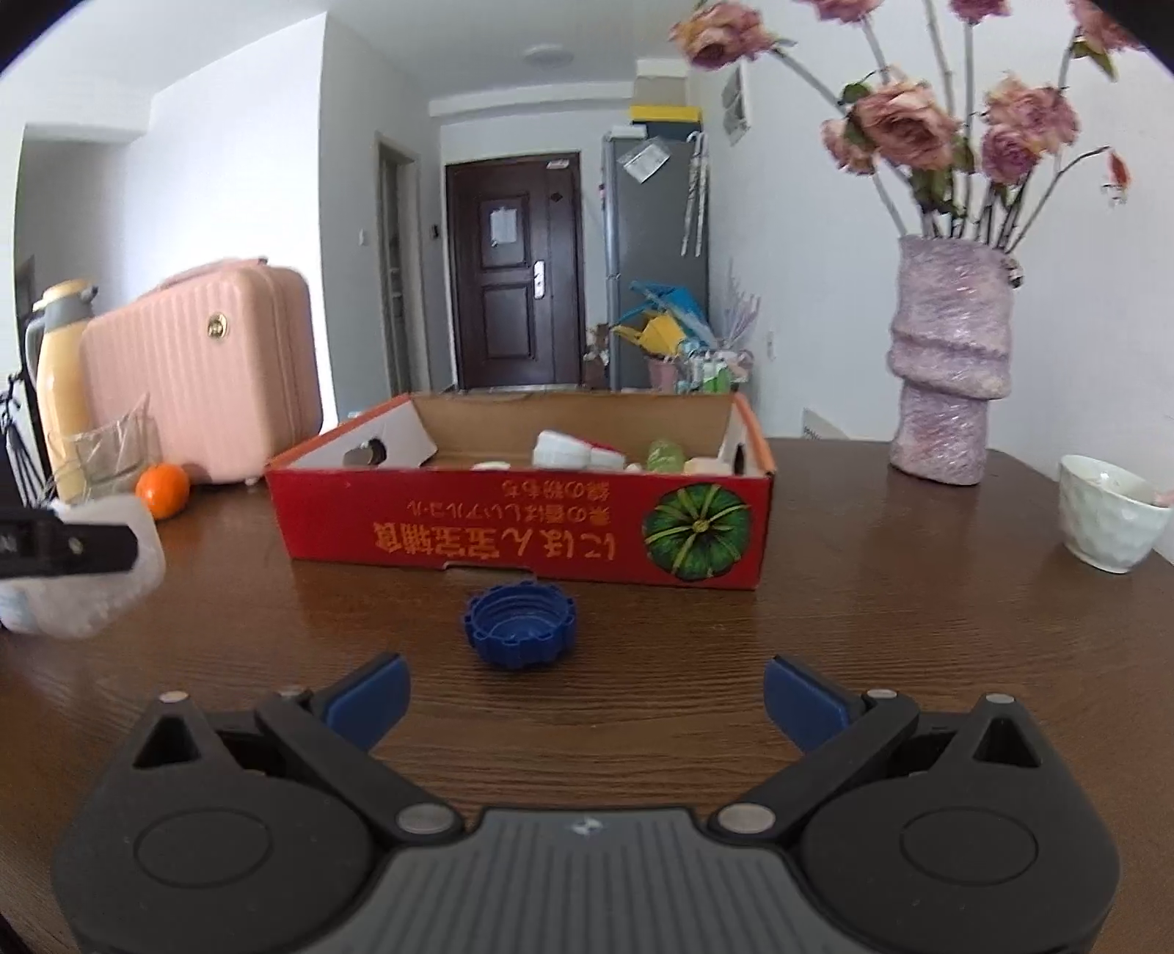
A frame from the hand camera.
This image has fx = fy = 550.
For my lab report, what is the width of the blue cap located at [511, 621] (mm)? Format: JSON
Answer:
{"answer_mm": 51}
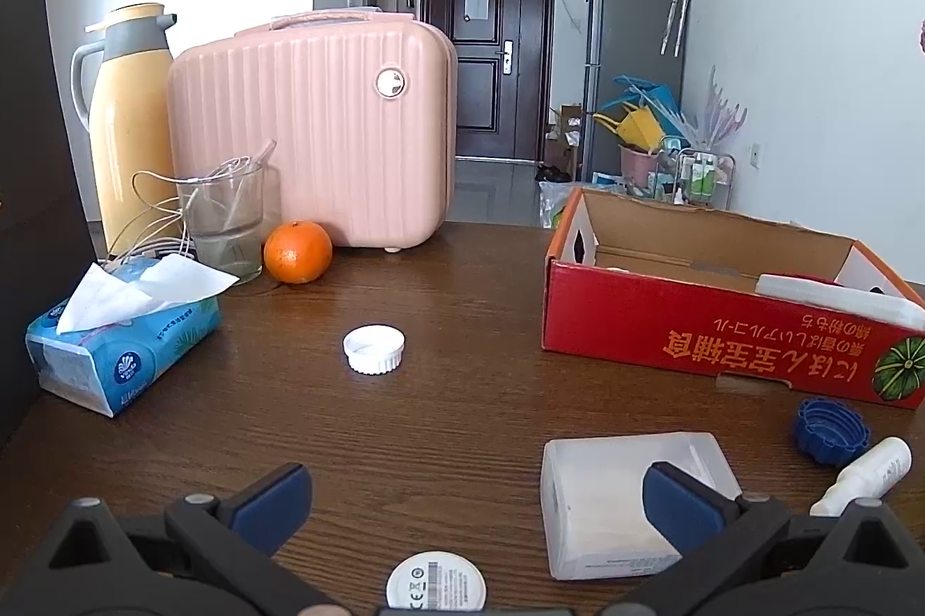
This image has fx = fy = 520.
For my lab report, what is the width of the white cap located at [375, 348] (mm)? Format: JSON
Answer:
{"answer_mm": 39}
